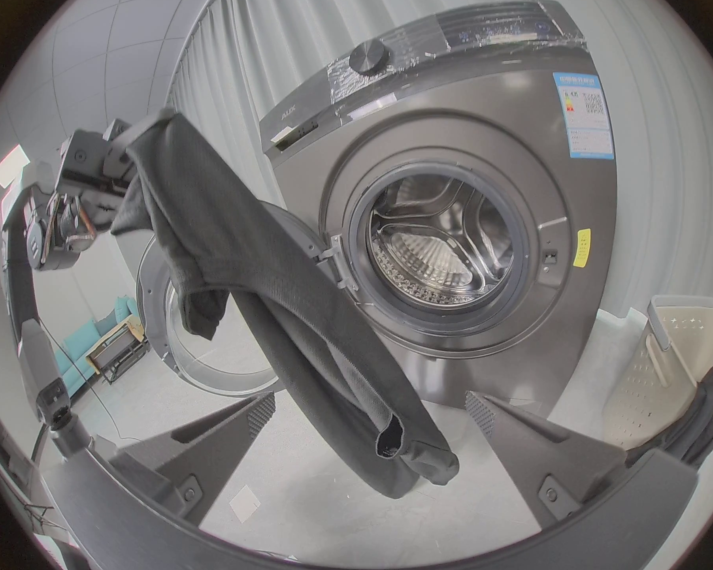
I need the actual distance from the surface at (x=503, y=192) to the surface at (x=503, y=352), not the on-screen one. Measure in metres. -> 0.287
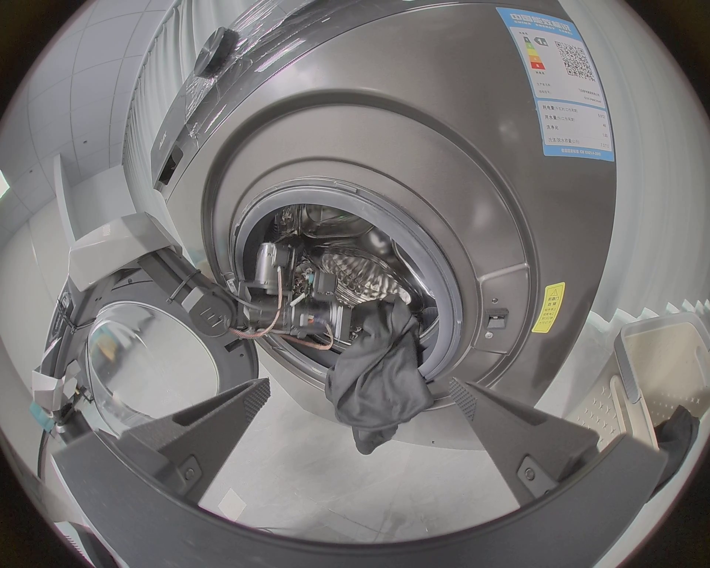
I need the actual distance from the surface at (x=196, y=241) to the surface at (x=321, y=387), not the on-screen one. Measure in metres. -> 0.371
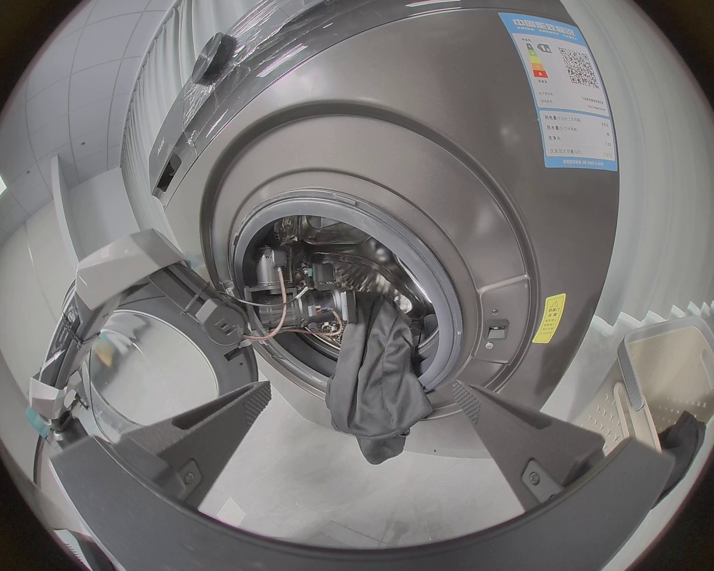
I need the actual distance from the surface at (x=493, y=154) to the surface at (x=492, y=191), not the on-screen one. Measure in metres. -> 0.024
